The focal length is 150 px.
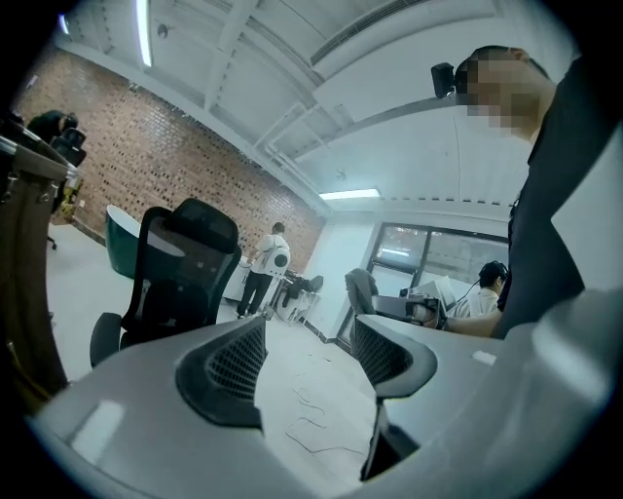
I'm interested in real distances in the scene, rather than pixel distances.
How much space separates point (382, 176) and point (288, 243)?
7.350 ft

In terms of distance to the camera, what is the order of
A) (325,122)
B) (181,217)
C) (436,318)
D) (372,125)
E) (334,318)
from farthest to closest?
(334,318) > (325,122) > (372,125) > (181,217) > (436,318)

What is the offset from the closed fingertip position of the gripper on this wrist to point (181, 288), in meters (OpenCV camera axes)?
(-0.614, 0.135, 0.425)

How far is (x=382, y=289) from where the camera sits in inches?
100.52

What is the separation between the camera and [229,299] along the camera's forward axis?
7.544 feet

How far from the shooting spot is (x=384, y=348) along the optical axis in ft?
0.252

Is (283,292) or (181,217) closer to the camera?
(181,217)

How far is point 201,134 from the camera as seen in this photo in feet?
5.523

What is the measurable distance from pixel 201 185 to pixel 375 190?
8.703ft

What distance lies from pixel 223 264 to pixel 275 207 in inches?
92.64

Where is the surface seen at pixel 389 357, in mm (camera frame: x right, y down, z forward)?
(46, 66, 70)

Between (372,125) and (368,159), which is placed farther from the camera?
(368,159)

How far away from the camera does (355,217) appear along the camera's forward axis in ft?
10.633

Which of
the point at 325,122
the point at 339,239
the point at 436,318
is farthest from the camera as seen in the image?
the point at 339,239

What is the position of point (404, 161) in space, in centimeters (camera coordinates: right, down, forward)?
(125.2, -118.5, 164.0)

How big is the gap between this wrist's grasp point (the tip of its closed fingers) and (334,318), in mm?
2801

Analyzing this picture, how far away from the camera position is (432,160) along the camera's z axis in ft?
4.537

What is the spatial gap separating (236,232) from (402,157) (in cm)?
214.2

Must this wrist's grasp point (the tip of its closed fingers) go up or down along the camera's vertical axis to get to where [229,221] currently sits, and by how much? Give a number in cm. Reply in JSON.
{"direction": "up", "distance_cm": 18.5}

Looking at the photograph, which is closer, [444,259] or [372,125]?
[372,125]

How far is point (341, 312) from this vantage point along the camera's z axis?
8.426 ft

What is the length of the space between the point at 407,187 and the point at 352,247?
1.515 meters

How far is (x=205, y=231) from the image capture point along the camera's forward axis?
593mm

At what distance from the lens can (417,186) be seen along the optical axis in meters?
1.961

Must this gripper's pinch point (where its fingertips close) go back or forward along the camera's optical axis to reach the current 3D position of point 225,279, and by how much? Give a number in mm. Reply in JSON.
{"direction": "forward", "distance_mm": 615}

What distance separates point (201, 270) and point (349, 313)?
2.682 meters

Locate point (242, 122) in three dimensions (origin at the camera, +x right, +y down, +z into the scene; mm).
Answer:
(-1180, -2138, 1901)
